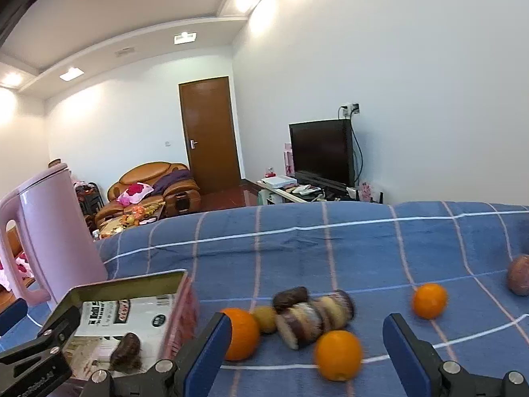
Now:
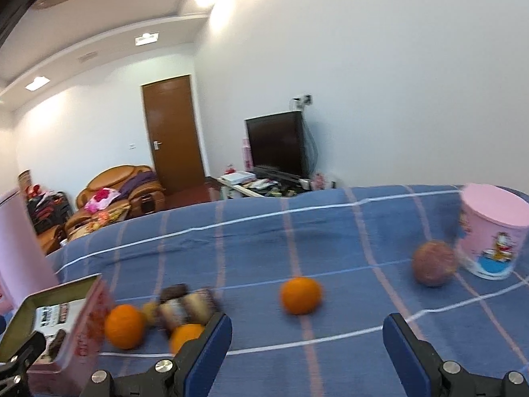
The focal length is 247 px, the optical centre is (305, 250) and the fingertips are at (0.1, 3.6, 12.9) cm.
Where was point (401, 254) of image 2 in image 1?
[490, 267]
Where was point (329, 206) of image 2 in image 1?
[432, 217]
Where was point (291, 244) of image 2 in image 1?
[401, 251]
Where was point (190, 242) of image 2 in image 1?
[293, 242]
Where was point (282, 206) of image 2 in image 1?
[387, 214]
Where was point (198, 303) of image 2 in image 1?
[336, 308]
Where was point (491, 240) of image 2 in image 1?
out of view
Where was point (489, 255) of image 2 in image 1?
out of view
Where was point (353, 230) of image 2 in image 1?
[455, 242]
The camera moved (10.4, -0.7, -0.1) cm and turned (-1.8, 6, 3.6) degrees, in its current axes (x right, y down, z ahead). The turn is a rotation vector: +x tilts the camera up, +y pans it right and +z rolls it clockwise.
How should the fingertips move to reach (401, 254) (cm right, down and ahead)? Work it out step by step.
Match in image 1: (490, 267)
Lens distortion: too large to triangulate
Depth by eye ≈ 28.8 cm
Right of the camera ≈ 11.8 cm
Down from the camera ≈ 0.5 cm
Offset = (right, down, depth) - fingertips = (11.8, 0.5, 28.8) - (0.1, 3.6, 12.9) = (11.7, -3.1, 15.9) cm
Between the fingers? no
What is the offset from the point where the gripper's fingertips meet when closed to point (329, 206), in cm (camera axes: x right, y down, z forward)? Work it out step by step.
Match in image 1: (432, 217)
Lens distortion: too large to triangulate
Depth by eye ≈ 31.1 cm
Right of the camera ≈ 3.0 cm
Down from the camera ≈ -5.7 cm
Offset = (right, down, depth) - fingertips = (3.0, -5.7, 31.1) - (0.1, 3.6, 12.9) = (2.9, -9.3, 18.2) cm
Between the fingers? no
